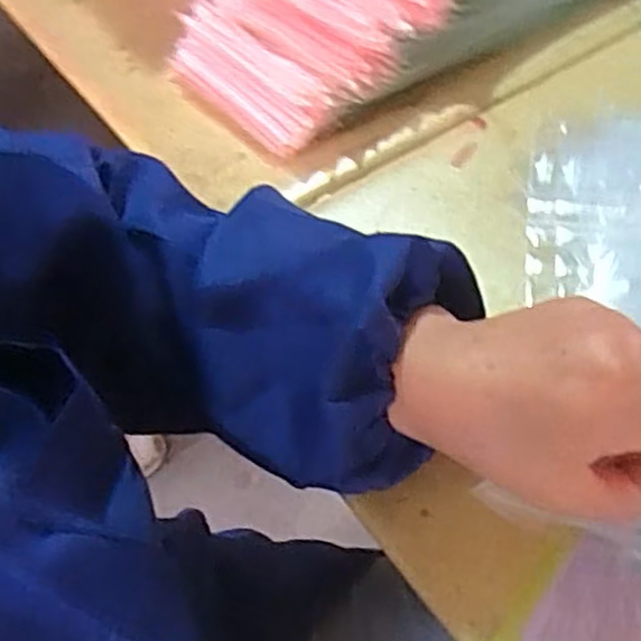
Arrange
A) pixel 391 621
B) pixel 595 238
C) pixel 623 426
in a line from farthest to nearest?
pixel 391 621
pixel 595 238
pixel 623 426

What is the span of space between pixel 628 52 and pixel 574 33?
4.6 cm

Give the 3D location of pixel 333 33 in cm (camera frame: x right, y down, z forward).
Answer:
(1.1, -20.3, 53.8)

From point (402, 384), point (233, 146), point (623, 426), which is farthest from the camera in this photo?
point (233, 146)

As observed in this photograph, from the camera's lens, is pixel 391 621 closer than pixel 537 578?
No

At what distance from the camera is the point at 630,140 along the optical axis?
49.4 cm

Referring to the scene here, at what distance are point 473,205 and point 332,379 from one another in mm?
213

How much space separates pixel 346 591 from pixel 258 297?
25.7 cm

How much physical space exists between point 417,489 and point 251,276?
128 mm

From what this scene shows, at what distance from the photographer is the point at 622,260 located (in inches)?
16.97

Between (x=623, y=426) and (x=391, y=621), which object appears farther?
(x=391, y=621)

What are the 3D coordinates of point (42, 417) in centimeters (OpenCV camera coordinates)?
(-10.0, 3.5, 29.5)

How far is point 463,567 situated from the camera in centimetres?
33.7

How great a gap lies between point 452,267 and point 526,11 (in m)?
0.327

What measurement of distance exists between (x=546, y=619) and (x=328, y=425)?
126 mm

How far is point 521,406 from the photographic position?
283 millimetres

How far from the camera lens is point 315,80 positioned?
1.708ft

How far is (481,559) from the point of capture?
0.337m

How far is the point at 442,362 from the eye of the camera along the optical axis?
316 millimetres

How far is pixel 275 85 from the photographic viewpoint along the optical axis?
546mm

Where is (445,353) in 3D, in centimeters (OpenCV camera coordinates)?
(5.4, 1.4, 31.9)

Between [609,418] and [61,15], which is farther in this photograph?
[61,15]

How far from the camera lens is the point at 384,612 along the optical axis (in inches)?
19.46
